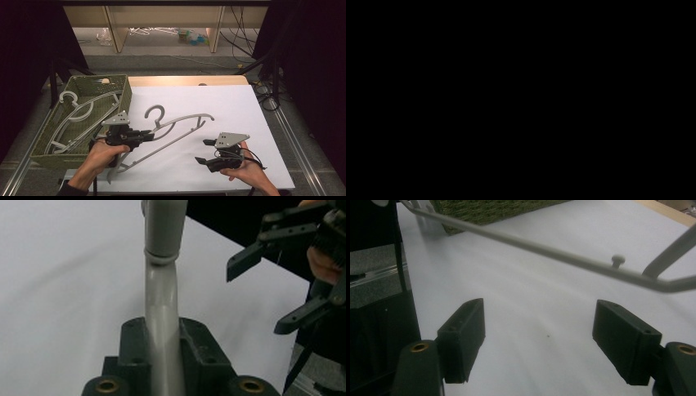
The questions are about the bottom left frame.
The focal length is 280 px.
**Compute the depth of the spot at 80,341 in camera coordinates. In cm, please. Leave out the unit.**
28.5

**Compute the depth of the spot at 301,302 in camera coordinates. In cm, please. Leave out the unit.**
51.6

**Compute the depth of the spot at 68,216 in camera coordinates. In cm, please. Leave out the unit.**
44.7

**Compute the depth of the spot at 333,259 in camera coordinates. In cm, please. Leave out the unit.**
27.2

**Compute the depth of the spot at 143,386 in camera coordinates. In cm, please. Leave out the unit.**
7.6

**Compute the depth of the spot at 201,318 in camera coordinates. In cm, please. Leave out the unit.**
38.7

